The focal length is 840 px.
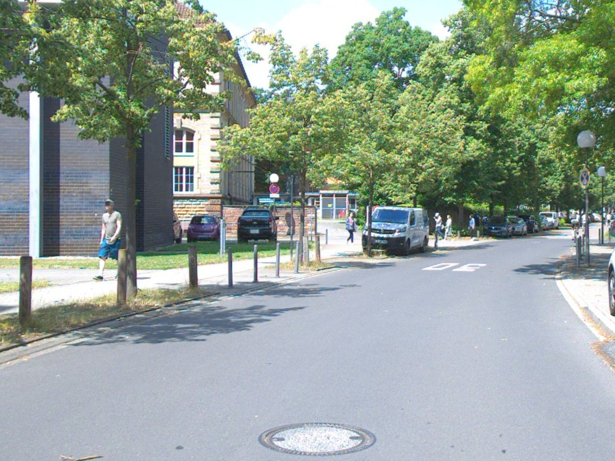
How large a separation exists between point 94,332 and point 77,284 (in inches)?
312

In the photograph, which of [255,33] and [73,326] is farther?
[255,33]

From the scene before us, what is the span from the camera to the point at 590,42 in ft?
60.4

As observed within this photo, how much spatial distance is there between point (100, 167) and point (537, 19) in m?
14.5

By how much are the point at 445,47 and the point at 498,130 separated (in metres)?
6.52

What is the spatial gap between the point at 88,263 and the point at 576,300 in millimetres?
15054

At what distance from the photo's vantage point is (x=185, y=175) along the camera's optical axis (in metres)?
55.9

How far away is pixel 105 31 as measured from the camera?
48.3 ft

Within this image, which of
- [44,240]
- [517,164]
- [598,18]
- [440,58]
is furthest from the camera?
[517,164]

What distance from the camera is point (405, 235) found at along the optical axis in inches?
1343

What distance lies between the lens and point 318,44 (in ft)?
77.9

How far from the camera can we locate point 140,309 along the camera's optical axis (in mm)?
13382

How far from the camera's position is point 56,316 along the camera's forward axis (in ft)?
41.4

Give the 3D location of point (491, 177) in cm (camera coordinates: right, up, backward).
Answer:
(1395, 378, -6304)

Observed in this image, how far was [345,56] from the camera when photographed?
66.7m

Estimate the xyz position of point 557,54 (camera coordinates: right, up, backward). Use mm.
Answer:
(5409, 3644, -17831)

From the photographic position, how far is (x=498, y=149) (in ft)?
185

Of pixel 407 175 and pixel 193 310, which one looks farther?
pixel 407 175

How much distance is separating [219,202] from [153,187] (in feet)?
64.7

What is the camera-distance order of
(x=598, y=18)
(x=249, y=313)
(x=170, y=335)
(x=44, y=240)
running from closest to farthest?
(x=170, y=335)
(x=249, y=313)
(x=598, y=18)
(x=44, y=240)

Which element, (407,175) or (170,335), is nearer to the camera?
(170,335)

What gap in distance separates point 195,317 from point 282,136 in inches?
473

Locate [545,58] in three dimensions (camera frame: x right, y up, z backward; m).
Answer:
(5.26, 3.64, -18.21)
